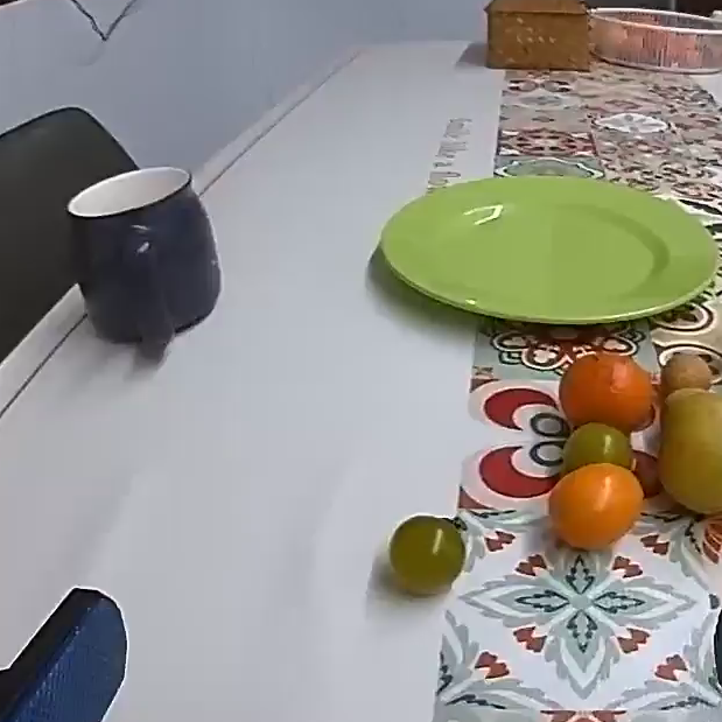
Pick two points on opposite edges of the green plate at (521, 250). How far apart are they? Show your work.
True size ≈ 21.6 cm
Opposite edges: (380, 246), (715, 255)
Apparent size = √((715 − 380)² + (255 − 246)²) = 335 px
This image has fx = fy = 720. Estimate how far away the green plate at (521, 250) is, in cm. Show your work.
Distance from the camera = focal length × true size / apparent size = 720 × 21.6 / 335 = 46.4 cm
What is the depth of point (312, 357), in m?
0.39
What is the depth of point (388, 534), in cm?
28.4
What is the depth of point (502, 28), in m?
0.97
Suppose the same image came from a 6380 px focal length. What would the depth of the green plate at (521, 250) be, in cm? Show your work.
Distance from the camera = focal length × true size / apparent size = 6380 × 21.6 / 335 = 411.4 cm
